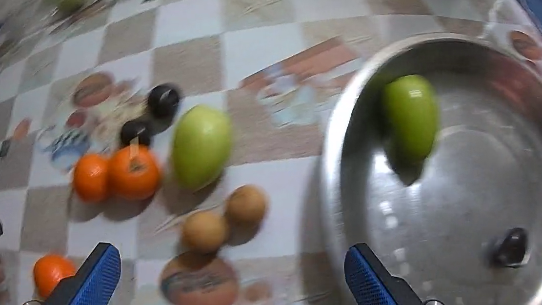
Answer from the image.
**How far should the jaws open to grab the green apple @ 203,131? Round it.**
0.04 metres

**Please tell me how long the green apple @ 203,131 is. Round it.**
0.05 metres

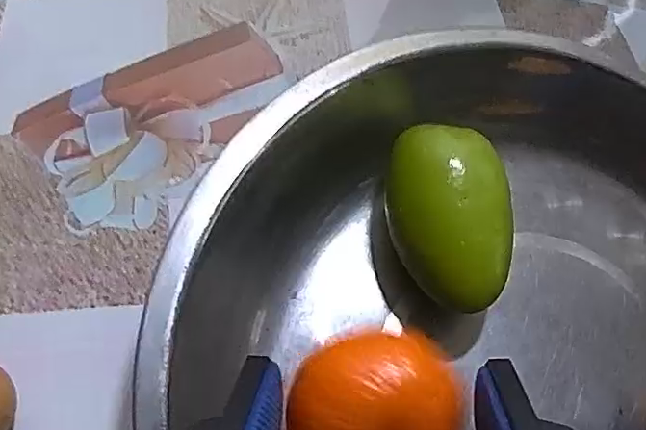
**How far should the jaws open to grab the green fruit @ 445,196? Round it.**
0.03 metres

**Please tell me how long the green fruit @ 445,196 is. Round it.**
0.05 metres

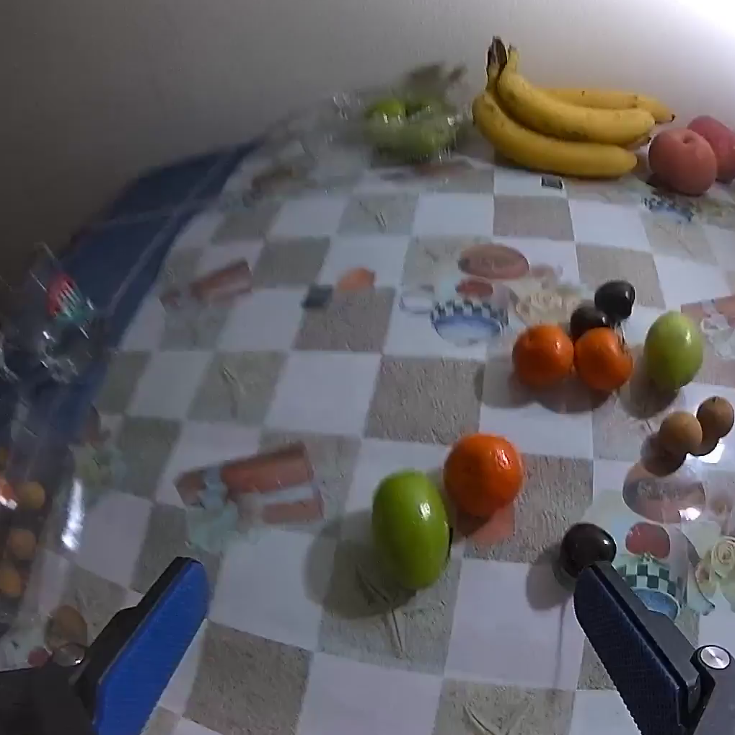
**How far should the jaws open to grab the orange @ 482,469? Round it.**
0.04 metres

